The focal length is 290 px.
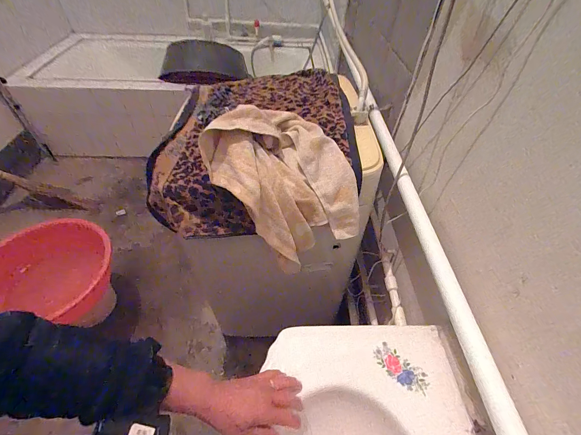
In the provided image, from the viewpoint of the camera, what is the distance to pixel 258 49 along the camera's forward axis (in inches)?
83.51

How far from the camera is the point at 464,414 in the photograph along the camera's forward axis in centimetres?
44.1

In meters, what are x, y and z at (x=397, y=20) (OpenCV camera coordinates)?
(0.326, -0.602, 0.872)

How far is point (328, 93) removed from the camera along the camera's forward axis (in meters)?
0.73

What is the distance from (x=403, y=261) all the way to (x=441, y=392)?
337 millimetres

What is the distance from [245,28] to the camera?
6.275 ft

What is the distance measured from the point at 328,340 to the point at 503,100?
1.563 ft

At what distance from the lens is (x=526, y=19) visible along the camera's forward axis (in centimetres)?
37.6

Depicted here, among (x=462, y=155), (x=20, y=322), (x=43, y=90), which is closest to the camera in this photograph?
(x=20, y=322)

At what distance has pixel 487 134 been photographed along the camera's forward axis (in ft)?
1.52

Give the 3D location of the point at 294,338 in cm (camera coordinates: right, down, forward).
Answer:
(0.7, 21.9, 51.8)

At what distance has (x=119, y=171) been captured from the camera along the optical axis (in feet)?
5.77

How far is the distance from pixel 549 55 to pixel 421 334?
1.507 feet

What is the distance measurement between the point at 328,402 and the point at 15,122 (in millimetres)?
2131

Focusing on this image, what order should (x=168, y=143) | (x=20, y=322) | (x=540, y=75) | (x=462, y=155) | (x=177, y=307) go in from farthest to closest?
(x=177, y=307) → (x=168, y=143) → (x=462, y=155) → (x=540, y=75) → (x=20, y=322)

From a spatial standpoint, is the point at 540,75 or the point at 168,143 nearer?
the point at 540,75

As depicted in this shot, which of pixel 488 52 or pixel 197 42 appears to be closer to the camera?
pixel 488 52

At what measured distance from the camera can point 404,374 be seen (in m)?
0.48

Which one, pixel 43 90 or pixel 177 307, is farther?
pixel 43 90

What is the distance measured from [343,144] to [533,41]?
1.024ft

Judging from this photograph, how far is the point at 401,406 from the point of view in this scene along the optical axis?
17.59 inches

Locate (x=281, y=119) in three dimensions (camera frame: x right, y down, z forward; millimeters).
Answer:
(-18, -200, 583)

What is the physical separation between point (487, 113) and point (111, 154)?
76.62 inches
